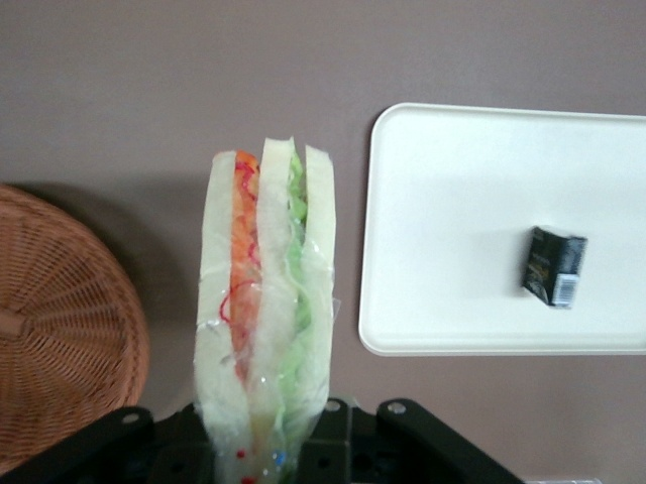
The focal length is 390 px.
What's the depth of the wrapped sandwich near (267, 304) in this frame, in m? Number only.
0.109

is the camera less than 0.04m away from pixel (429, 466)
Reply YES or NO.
NO

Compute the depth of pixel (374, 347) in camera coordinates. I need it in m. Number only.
0.440

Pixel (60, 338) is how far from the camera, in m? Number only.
0.401

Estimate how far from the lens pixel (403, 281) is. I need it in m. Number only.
0.428

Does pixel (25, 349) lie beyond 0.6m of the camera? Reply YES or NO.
NO

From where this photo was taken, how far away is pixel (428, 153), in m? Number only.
0.395

